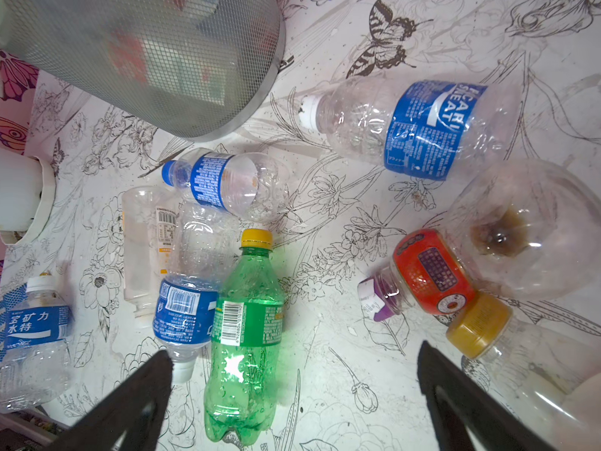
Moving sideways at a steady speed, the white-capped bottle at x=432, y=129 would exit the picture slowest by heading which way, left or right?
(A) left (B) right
(A) left
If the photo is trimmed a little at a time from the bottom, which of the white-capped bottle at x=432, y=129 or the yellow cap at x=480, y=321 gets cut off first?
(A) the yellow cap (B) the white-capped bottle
(A) the yellow cap
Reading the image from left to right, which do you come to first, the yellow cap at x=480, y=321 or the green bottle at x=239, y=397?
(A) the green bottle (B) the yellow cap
(A) the green bottle
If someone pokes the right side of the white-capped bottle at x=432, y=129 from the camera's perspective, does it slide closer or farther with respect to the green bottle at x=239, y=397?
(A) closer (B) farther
(A) closer
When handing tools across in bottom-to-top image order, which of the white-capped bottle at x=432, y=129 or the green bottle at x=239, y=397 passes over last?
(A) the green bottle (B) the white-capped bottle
(B) the white-capped bottle
